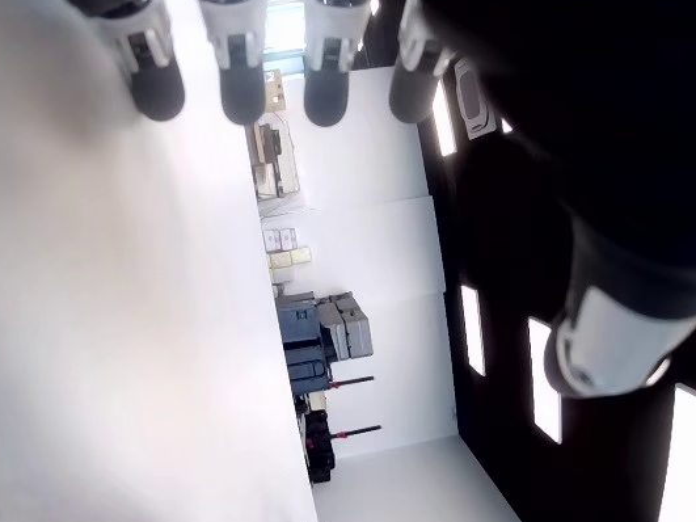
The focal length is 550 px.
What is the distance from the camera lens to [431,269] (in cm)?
369.8

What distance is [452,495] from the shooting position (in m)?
3.341

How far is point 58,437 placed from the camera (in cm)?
6.7

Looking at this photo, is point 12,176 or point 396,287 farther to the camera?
point 396,287

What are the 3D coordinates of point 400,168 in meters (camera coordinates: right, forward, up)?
(0.347, 3.572, 0.609)

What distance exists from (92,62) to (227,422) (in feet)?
0.448

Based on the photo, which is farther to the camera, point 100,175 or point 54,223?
point 100,175

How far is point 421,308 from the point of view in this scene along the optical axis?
12.191ft

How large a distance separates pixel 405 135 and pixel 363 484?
2339 millimetres

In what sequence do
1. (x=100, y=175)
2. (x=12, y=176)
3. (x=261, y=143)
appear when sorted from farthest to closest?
(x=261, y=143), (x=100, y=175), (x=12, y=176)

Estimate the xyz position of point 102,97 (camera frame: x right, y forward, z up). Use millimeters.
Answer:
(-52, 105, 36)

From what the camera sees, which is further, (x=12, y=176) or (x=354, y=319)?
(x=354, y=319)

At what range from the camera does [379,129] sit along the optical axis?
348.0 cm

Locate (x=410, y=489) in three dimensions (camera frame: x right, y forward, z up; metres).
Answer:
(0.436, 3.416, -1.520)

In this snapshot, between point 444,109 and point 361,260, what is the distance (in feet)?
3.703

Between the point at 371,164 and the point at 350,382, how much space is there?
1481 millimetres

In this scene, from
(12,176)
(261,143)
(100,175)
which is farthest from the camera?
(261,143)

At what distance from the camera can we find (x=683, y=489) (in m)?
1.795

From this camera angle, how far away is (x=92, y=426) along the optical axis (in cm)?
8.0

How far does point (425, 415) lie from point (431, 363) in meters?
0.407

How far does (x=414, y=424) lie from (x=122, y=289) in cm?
400.2

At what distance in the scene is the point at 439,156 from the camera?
11.418ft

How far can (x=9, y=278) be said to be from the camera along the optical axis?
62 millimetres
